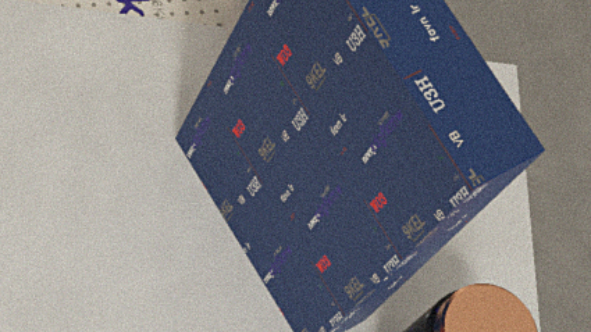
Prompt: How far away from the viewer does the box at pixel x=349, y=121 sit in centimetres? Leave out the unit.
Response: 85.2

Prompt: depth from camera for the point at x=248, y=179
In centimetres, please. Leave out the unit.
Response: 99.2

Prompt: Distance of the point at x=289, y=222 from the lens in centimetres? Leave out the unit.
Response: 96.7

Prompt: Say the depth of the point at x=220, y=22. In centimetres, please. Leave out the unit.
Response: 111.3

